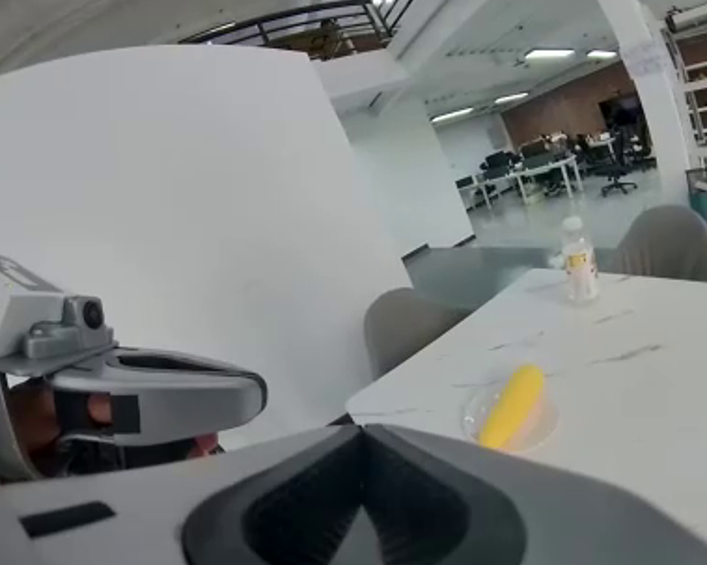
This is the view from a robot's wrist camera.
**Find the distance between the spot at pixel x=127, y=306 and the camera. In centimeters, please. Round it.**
104 centimeters

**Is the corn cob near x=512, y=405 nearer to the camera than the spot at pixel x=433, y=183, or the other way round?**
The corn cob near x=512, y=405

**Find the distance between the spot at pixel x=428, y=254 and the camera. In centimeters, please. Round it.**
446 centimeters

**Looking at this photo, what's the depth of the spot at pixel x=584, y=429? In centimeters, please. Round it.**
29 centimeters

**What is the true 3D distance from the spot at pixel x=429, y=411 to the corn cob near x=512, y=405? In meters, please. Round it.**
0.16 meters

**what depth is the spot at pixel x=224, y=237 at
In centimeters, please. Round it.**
120 centimeters

